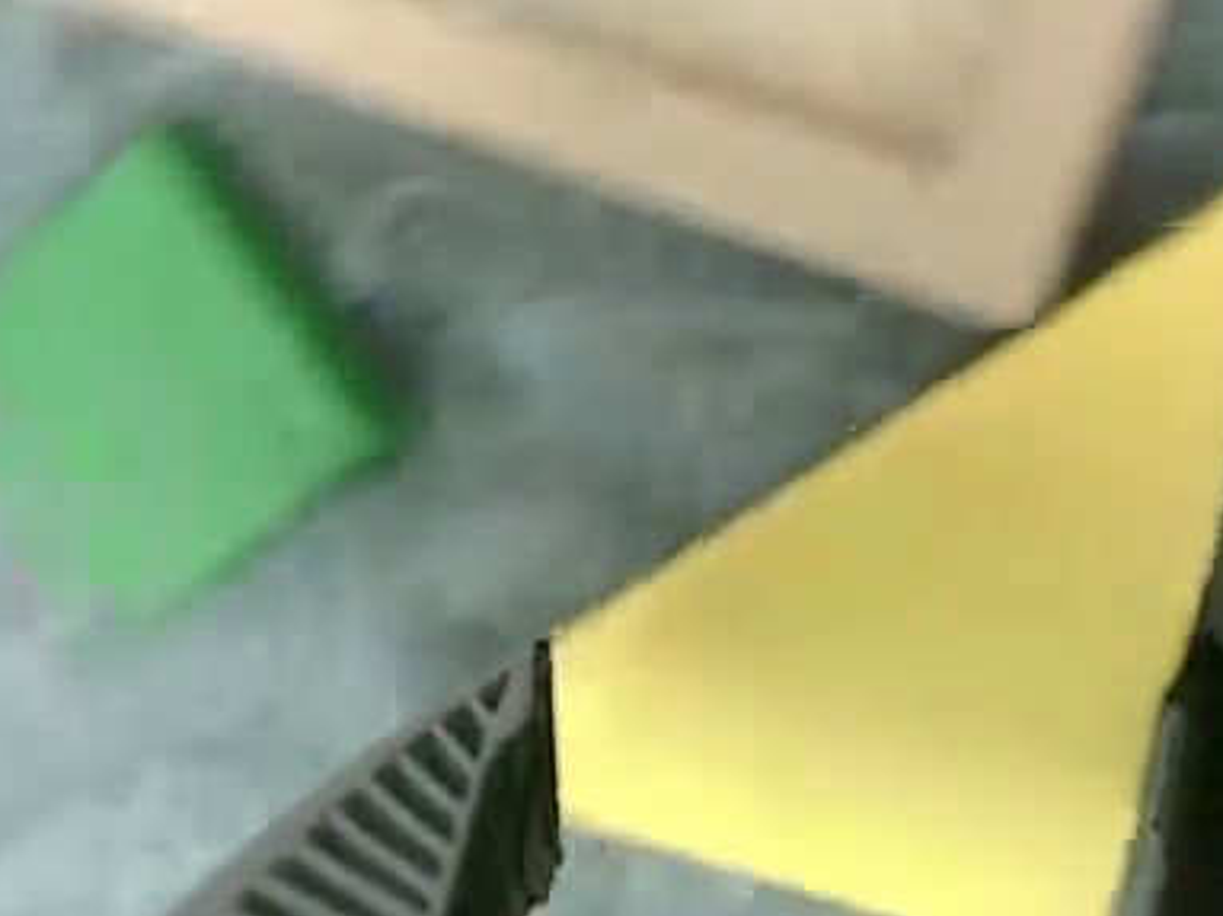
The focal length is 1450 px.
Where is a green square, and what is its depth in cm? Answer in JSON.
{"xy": [161, 371], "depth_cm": 15.8}
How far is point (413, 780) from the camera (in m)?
0.107
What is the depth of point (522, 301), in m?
0.153
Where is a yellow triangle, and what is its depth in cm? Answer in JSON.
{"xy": [956, 611], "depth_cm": 13.2}
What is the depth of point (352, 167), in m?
0.153
